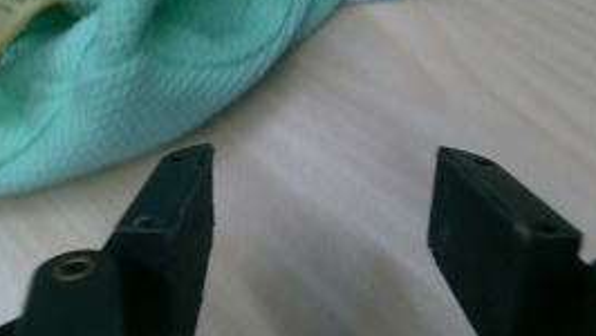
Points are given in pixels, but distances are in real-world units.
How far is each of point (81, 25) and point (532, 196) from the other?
0.405 feet

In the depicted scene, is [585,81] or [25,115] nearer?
[25,115]

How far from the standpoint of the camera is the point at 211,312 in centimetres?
12.1

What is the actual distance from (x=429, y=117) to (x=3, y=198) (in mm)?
124

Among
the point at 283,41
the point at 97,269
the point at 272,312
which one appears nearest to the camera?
the point at 97,269

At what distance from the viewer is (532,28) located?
16.2cm

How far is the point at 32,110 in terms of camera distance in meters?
0.132

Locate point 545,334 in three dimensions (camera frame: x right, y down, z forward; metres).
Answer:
(0.036, 0.024, 0.074)

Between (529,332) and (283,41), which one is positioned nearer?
(529,332)

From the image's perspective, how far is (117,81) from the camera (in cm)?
11.9

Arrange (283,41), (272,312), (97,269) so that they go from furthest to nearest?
(283,41) > (272,312) > (97,269)

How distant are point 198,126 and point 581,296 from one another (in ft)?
0.346

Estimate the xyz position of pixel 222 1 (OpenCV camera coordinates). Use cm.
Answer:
(-2.3, -5.2, 14.8)

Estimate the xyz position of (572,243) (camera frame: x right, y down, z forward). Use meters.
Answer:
(0.037, 0.010, 0.069)

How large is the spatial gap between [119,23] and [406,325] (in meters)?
0.103

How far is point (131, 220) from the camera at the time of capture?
0.071 metres

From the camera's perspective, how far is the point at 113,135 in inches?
4.95

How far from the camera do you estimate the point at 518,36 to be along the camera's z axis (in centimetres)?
16.0

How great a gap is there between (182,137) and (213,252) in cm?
3.6

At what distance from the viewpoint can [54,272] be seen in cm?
6.4

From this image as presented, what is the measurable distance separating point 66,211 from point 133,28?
0.053 metres

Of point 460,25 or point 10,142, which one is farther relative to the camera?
point 460,25

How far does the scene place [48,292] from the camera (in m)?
0.060
